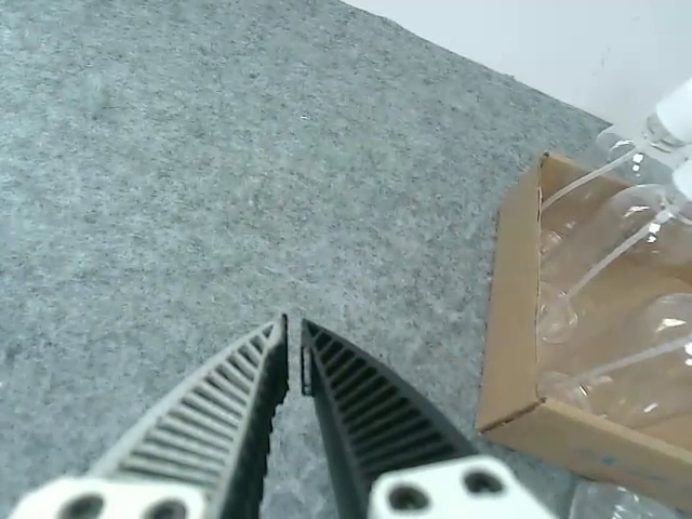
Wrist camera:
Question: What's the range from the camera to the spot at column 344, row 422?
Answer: around 4 inches

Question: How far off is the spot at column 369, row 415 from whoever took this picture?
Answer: around 4 inches

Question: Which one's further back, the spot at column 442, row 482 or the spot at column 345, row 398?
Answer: the spot at column 345, row 398

